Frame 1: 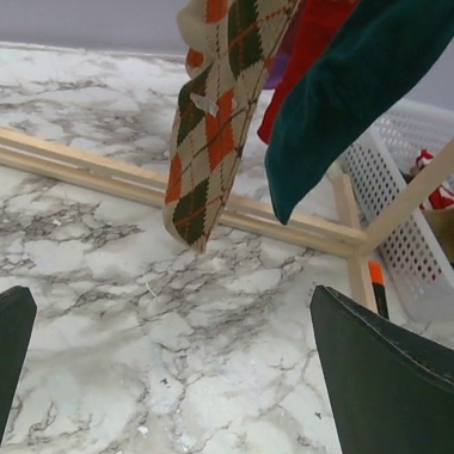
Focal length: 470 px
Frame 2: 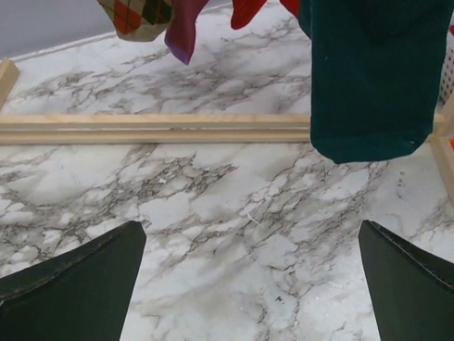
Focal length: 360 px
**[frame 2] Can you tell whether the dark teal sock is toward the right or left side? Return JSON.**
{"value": "right"}

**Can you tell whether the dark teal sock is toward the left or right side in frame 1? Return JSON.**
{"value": "right"}

